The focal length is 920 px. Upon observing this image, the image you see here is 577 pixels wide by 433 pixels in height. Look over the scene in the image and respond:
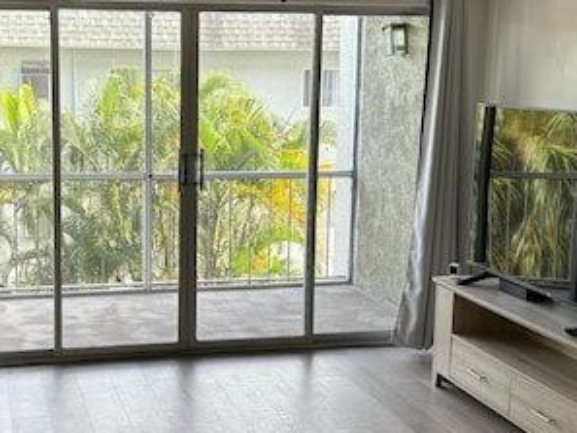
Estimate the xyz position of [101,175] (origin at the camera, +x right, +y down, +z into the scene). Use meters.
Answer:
(-1.07, -0.23, 5.17)

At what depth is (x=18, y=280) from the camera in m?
5.15

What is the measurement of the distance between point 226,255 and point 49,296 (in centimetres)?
108

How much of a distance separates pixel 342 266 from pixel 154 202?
1345 millimetres

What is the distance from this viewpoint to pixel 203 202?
538 cm

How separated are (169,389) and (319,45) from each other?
2161 mm

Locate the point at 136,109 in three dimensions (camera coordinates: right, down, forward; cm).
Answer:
(-87, -61, 517)

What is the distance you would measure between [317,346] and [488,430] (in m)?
1.41

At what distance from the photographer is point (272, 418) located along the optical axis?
14.6 feet

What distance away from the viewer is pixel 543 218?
4.41 metres

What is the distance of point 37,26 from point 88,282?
1.50m

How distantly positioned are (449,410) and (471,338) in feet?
1.25

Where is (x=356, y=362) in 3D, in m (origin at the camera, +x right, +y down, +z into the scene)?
(0.39, 0.84, 5.39)

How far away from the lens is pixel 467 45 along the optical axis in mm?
5492

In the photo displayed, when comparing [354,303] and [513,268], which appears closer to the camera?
[513,268]

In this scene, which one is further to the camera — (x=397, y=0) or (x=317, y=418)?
(x=397, y=0)

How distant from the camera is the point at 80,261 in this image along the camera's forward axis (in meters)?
5.24

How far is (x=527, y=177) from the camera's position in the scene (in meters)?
4.53

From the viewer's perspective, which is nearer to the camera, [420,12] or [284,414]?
[284,414]

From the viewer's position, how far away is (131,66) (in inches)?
201

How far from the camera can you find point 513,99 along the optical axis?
5330 mm
